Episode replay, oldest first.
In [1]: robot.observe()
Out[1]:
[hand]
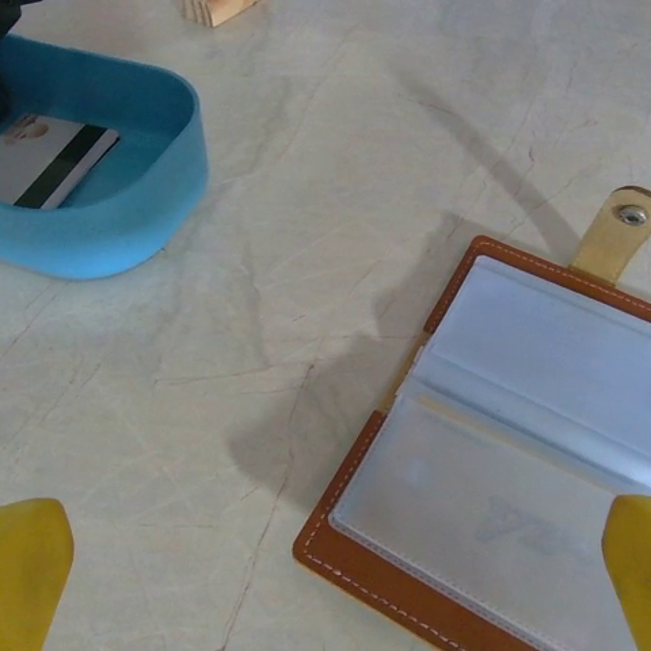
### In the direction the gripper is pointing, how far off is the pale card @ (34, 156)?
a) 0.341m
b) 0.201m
b)

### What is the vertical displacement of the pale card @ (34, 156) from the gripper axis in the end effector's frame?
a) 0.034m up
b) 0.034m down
a)

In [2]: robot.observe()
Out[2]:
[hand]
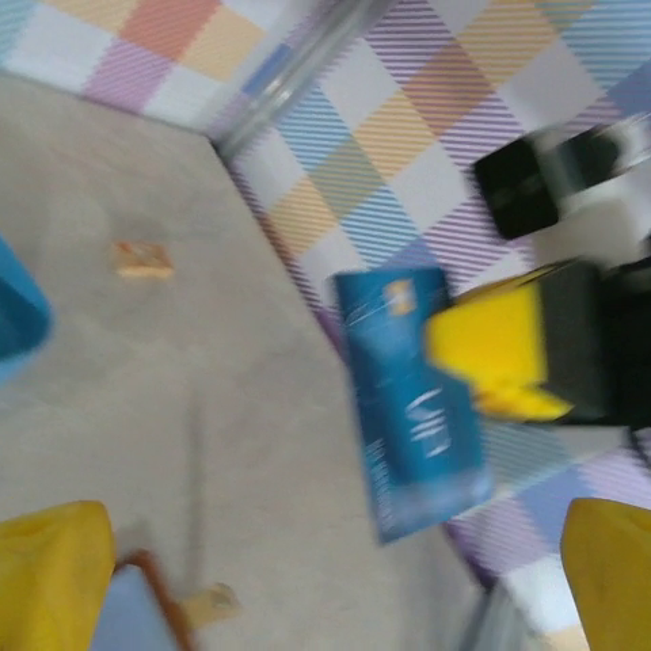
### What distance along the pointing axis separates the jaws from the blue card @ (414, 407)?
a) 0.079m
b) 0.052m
a)

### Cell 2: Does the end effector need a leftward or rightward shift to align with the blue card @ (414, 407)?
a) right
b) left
a)

